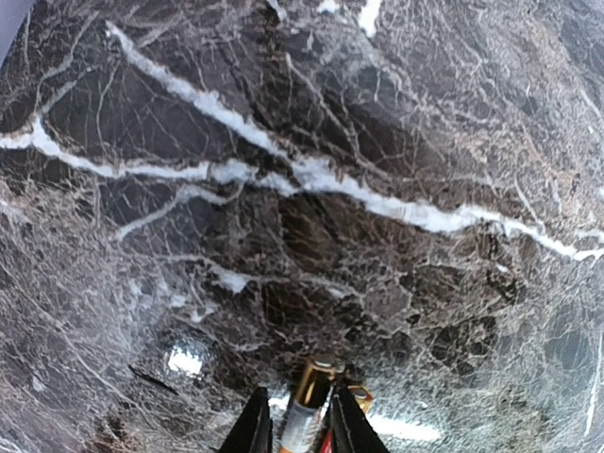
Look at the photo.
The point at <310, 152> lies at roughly 0.094 m from the camera.
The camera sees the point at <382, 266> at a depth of 0.098 m.
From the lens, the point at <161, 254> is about 0.095 m away.
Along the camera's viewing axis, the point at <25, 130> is 0.088 m out.
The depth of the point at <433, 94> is 0.093 m.
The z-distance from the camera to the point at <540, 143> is 0.096 m.
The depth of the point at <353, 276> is 0.098 m.
